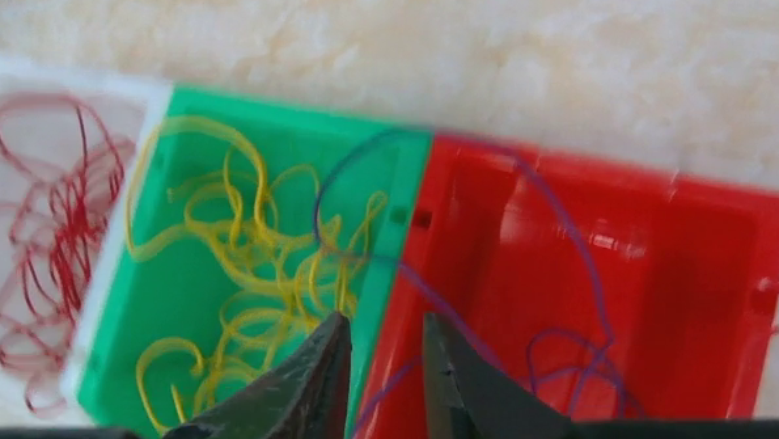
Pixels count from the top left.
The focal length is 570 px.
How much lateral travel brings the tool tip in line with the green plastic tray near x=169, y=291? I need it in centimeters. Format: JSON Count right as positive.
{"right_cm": -10.1}
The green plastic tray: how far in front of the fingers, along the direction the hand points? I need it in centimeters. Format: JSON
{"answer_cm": 6.7}
